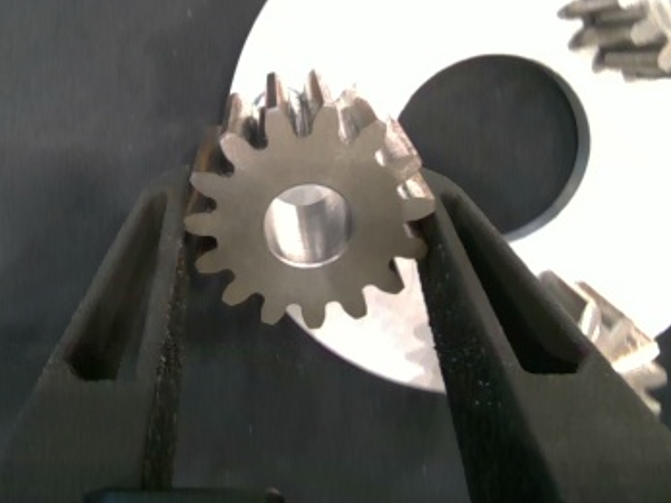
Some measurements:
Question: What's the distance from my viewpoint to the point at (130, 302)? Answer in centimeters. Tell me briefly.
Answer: In this image, the depth of the point at (130, 302) is roughly 9.0 cm.

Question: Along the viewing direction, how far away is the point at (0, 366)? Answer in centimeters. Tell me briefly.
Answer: From the lens, the point at (0, 366) is about 19.0 cm away.

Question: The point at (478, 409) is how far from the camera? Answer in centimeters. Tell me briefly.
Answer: The distance from the camera to the point at (478, 409) is 9.1 cm.

